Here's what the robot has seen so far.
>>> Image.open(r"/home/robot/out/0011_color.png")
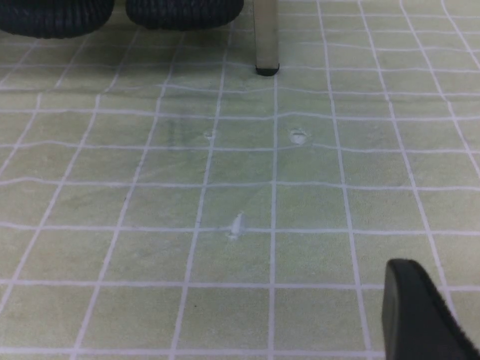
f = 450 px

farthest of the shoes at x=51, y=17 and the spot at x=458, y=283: the shoes at x=51, y=17
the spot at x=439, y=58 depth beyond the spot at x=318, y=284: 16.9 centimeters
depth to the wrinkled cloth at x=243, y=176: 31.8 centimeters
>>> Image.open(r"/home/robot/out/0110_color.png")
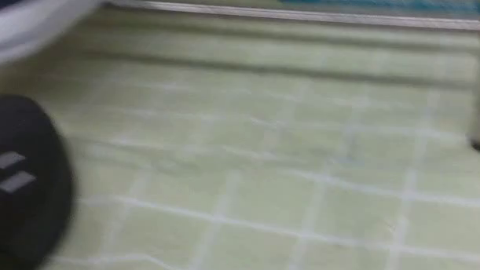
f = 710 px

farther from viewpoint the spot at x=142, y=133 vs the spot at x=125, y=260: the spot at x=142, y=133
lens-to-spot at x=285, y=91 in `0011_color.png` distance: 39.3 centimeters
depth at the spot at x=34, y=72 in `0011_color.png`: 42.9 centimeters
